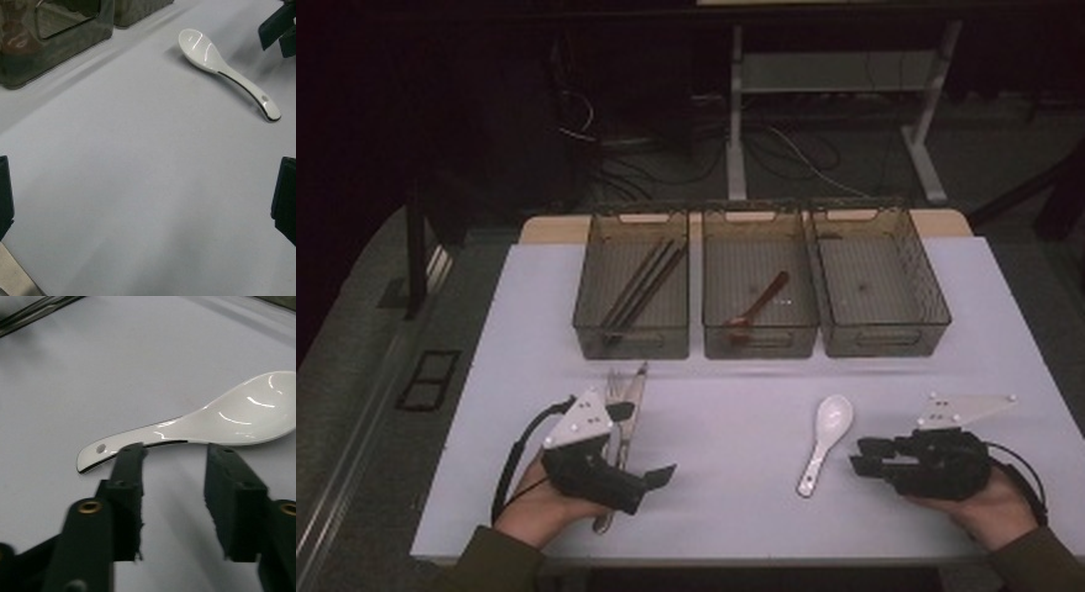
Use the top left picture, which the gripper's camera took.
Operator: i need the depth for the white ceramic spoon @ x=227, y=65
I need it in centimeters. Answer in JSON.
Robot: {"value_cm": 27.7}
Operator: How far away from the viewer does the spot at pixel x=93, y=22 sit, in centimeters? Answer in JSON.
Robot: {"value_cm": 26.4}
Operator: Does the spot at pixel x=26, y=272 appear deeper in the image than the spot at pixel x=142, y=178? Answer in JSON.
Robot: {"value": false}
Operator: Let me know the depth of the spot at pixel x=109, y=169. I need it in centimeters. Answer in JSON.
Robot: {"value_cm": 17.7}
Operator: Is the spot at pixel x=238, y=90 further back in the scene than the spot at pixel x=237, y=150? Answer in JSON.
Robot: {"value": true}
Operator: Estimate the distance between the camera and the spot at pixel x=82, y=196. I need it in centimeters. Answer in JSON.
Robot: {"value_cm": 15.9}
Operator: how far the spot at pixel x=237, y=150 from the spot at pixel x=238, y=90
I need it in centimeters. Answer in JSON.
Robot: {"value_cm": 8.6}
